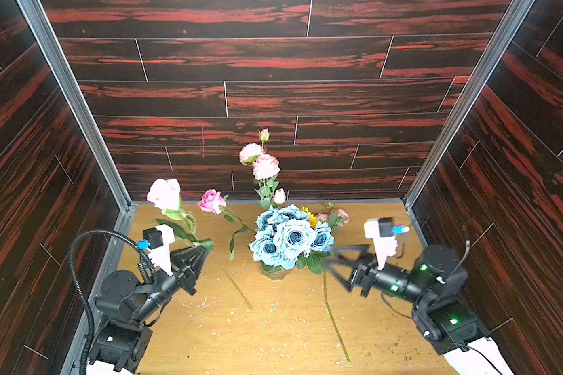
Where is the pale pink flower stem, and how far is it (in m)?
(336, 218), 1.086 m
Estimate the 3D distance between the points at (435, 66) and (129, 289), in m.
0.972
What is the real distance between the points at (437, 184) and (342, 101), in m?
0.490
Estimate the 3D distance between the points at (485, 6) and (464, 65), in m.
0.142
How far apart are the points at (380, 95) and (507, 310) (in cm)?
69.0
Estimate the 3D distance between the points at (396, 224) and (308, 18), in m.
0.570
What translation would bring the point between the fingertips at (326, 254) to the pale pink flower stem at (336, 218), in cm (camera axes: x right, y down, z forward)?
15.2, -9.4, 46.5
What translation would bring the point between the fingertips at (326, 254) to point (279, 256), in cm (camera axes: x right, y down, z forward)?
-9.4, 0.8, 4.2
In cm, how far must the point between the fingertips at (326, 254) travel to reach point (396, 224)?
14.7
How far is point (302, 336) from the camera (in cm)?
88.1
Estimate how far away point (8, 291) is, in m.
0.683
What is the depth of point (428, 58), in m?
0.822
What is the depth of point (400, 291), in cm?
54.3
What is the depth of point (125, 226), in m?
1.180
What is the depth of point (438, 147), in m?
1.027
